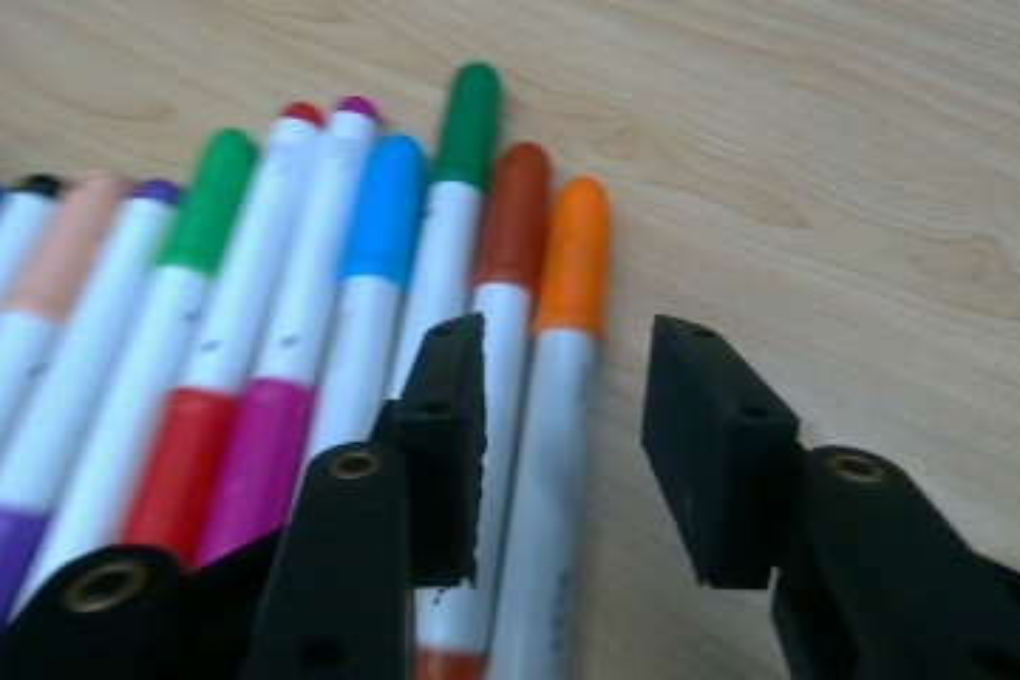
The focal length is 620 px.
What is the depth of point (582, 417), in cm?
14.0
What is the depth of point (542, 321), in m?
0.151
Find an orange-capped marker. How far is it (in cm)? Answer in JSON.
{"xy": [534, 610], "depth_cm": 12.1}
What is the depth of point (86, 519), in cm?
13.0
